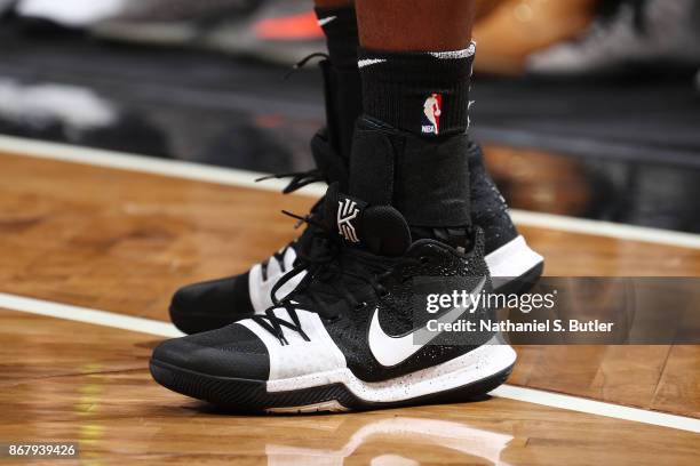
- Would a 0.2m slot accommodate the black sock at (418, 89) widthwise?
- Yes
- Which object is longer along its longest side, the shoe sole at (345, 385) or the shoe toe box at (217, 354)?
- The shoe sole
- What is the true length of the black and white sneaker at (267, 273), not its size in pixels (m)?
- 0.33m
